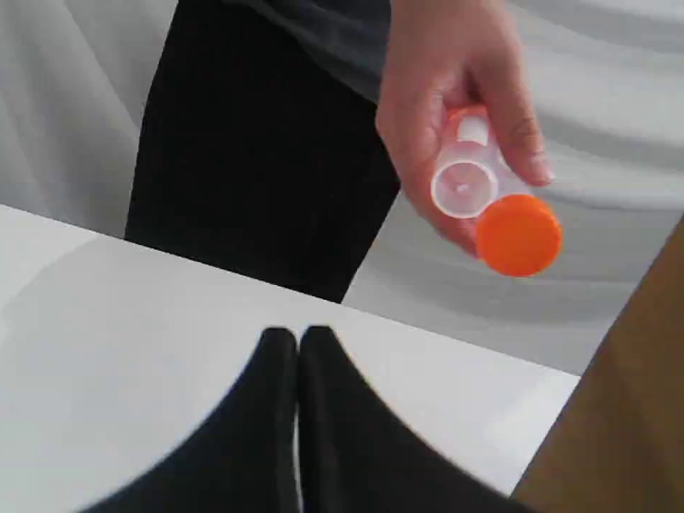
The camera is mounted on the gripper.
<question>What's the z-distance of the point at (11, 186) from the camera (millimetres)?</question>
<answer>Along the camera's viewing axis, the point at (11, 186) is 1136 mm out.</answer>
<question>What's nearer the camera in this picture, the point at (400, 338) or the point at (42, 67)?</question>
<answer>In this photo, of the point at (400, 338) and the point at (42, 67), the one closer to the camera is the point at (400, 338).</answer>
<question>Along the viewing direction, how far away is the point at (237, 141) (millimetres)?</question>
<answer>From where the picture was taken, the point at (237, 141) is about 774 mm away.</answer>
